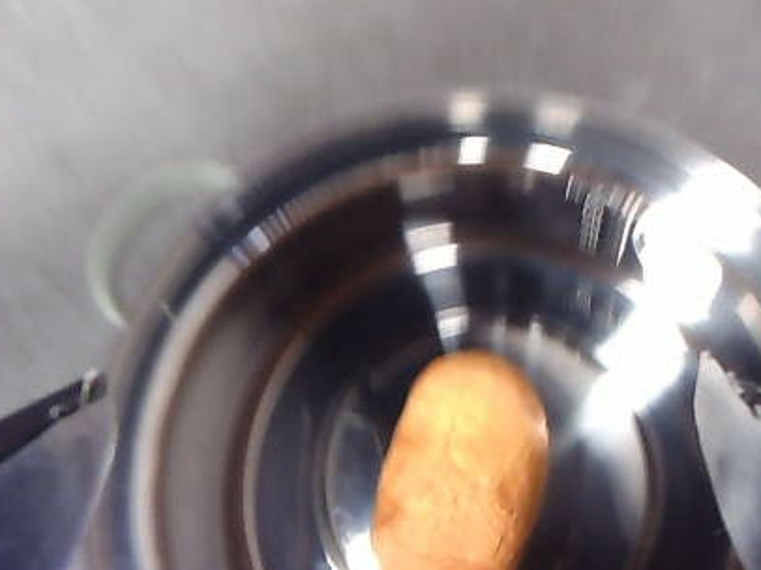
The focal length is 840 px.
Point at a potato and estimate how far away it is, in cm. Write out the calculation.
Location: (465, 462)
Endpoints: (381, 473), (540, 500)
Apparent size = √((540 - 381)² + (500 - 473)²) = 161 px
Actual size ≈ 5.4 cm
Distance from the camera = focal length · actual size / apparent size = 840 · 5.4 / 161 = 28.2 cm
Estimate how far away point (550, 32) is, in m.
0.466
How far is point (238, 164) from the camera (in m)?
0.458
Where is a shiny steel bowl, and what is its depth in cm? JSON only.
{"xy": [567, 240], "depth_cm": 32.5}
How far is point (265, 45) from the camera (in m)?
0.489
